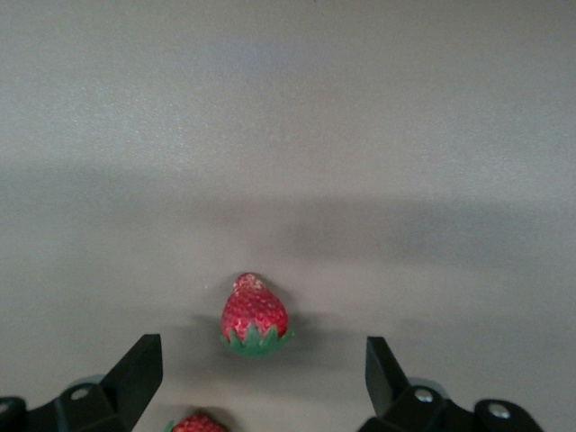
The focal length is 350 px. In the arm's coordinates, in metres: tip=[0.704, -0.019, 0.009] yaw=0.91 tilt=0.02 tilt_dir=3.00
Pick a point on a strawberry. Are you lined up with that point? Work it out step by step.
Strawberry: pixel (255, 317)
Going straight down, the gripper lands at: (267, 344)
Error right in the picture: about -0.003 m
Error up in the picture: about 0.019 m
Picture right, in the arm's axes = (cos(yaw), sin(yaw)) = (cos(0.91), sin(0.91)) = (0.614, 0.790)
Picture up, in the arm's axes = (-sin(yaw), cos(yaw)) = (-0.790, 0.614)
Move = error right * picture right + error up * picture up = -0.003 * (0.614, 0.790) + 0.019 * (-0.790, 0.614) = (-0.017, 0.009) m
New position = tip + move = (0.704, -0.019) + (-0.017, 0.009) = (0.687, -0.010) m
Length of the move = sqrt((-0.017)^2 + 0.009^2) = 0.019 m
Lined up (within 0.02 m)? 0.019 < 0.02, so yes
